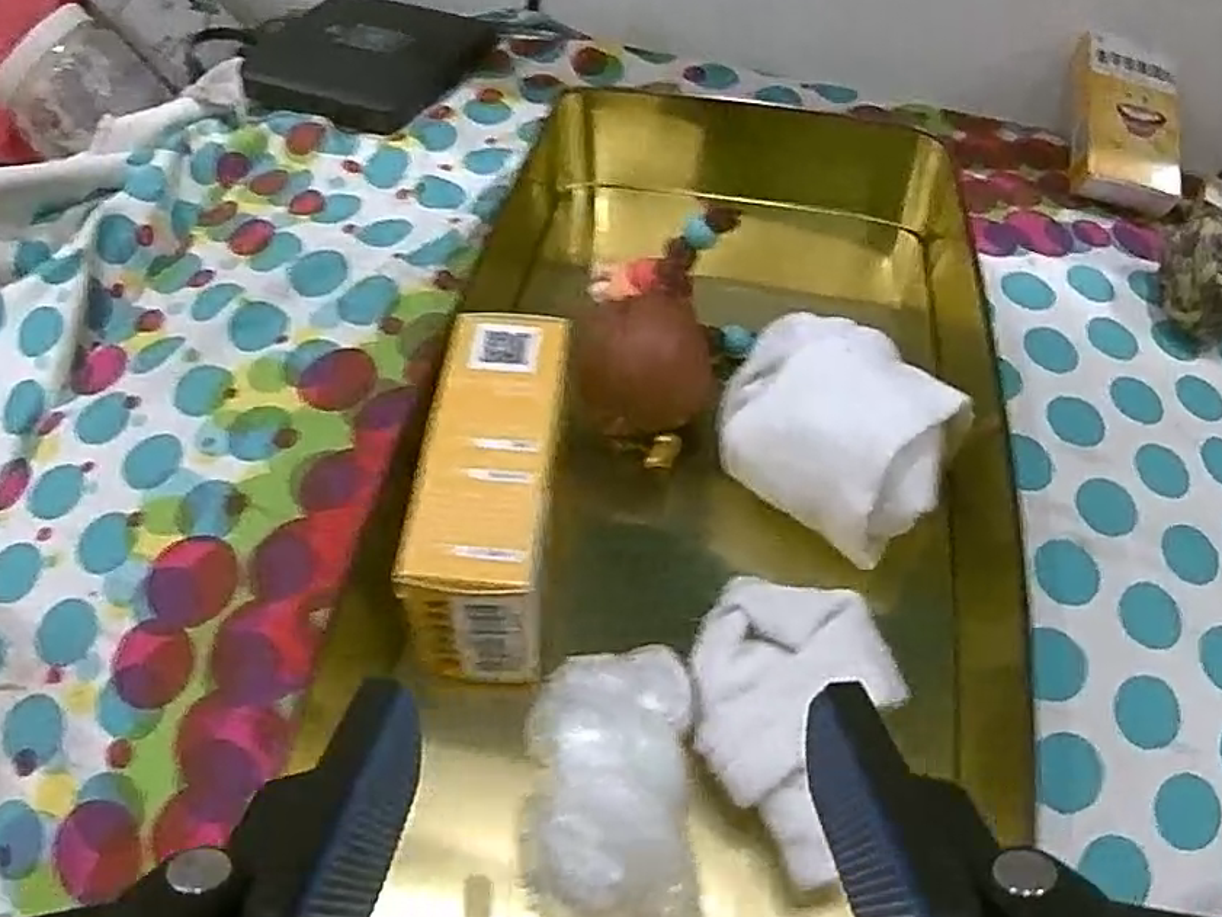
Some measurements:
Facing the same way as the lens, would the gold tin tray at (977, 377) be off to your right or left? Right
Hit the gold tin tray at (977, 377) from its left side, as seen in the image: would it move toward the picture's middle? No
